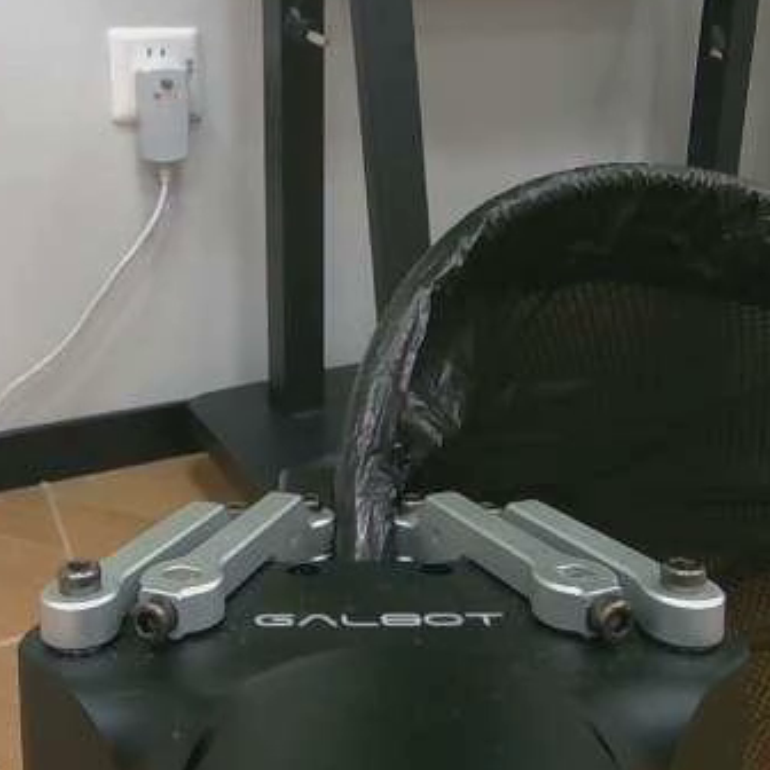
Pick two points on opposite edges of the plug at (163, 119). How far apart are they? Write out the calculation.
True size ~ 8.6 cm
Edges: (160, 67), (166, 163)
Size in pixels = sqrt((166 - 160)**2 + (163 - 67)**2) = 96 px
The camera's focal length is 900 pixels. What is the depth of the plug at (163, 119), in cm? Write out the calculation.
Depth = focal length * true size / size in pixels = 900 * 8.6 / 96 = 80.6 cm
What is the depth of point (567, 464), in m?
0.267
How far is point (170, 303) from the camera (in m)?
0.896
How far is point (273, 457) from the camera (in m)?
0.755
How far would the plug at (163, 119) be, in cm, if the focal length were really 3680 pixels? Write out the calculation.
Depth = focal length * true size / size in pixels = 3680 * 8.6 / 96 = 329.7 cm
